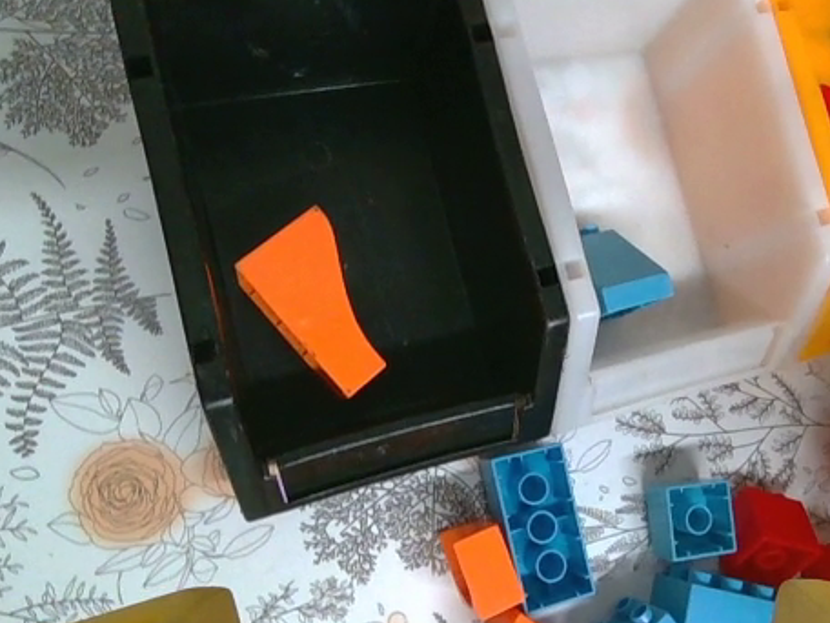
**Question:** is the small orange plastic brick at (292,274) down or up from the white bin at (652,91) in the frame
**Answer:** down

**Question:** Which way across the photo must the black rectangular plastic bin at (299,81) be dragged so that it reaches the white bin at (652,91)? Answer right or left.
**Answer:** right

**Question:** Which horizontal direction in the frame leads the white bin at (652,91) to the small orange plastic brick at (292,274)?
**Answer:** left

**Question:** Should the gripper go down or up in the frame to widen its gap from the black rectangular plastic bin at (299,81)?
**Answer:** down

